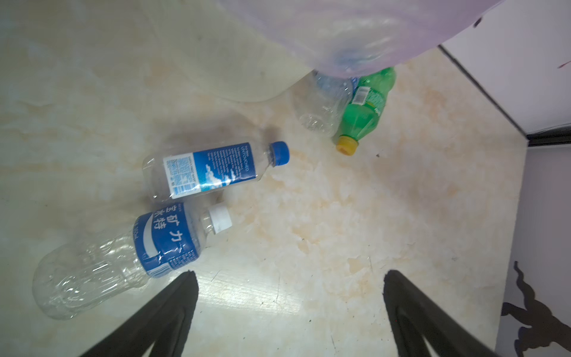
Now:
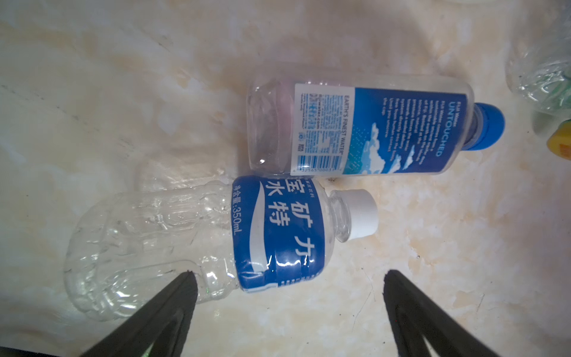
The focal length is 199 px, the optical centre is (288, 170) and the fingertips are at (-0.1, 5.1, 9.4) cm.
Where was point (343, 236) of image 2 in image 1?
[213, 230]
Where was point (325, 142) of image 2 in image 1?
[184, 178]
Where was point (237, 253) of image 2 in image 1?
[138, 251]
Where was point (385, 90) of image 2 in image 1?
[207, 150]
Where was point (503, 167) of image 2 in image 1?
[330, 168]
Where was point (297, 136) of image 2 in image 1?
[169, 179]
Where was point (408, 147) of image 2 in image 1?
[228, 170]
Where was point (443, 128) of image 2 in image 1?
[243, 158]
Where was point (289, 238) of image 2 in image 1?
[166, 234]
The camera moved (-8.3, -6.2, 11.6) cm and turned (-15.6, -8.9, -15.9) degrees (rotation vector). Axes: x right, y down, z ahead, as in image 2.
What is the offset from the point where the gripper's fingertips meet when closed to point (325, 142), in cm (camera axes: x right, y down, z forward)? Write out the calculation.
Match in image 1: (184, 178)
Lens distortion: small
Corrected for the turn = (184, 178) rotated by (15.6, 8.9, 15.9) degrees = (226, 100)
Disparity in x = 226 - 325 = -99 px
Pixels from centre = 226 - 288 = -62 px
Depth = (focal length * move right - pixels from centre * move ahead) / disparity = (199 * (-8.3) - (-62) * 11.6) / (-99) = (-1651.7 - (-719.2)) / (-99) = -932.5 / (-99) = 9.4 cm
Right of the camera = (x - centre x) * depth / focal length = (325 - 288) * 9.4 / 199 = 1.7 cm
Down from the camera = (y - centre y) * depth / focal length = (142 - 170) * 9.4 / 199 = -1.3 cm
From the fingertips = (right, down, depth) - fingertips = (1.7, -1.3, 9.4) - (-0.1, 5.1, 9.4) = (1.8, -6.4, 0.0) cm
Between the fingers? no
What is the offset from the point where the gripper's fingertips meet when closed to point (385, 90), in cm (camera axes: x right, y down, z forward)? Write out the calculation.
Match in image 1: (207, 150)
Lens distortion: small
Corrected for the turn = (207, 150) rotated by (15.6, 8.9, 15.9) degrees = (252, 77)
Disparity in x = 252 - 385 = -133 px
Pixels from centre = 252 - 288 = -36 px
Depth = (focal length * move right - pixels from centre * move ahead) / disparity = (199 * (-8.3) - (-36) * 11.6) / (-133) = (-1651.7 - (-417.6)) / (-133) = -1234.1 / (-133) = 9.3 cm
Right of the camera ≈ 4.5 cm
Down from the camera ≈ -3.4 cm
From the fingertips = (right, down, depth) - fingertips = (4.5, -3.4, 9.3) - (-0.1, 5.1, 9.4) = (4.6, -8.5, -0.1) cm
Between the fingers? no
